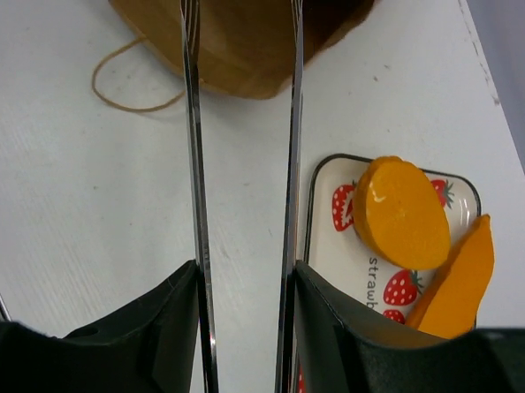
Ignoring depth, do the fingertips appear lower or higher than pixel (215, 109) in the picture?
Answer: The fingertips are lower in the picture.
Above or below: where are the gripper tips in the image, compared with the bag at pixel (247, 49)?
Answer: In the image, the gripper tips are below the bag at pixel (247, 49).
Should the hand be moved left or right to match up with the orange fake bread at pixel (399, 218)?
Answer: I'm going with right.
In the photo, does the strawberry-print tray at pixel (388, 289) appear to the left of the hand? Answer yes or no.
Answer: no
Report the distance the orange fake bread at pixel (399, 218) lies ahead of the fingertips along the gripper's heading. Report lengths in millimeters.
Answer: Around 162 millimeters forward.
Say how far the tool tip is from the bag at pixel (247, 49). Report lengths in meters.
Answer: The bag at pixel (247, 49) is 0.296 meters away.
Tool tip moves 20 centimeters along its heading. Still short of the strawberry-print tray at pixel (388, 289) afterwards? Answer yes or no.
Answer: no
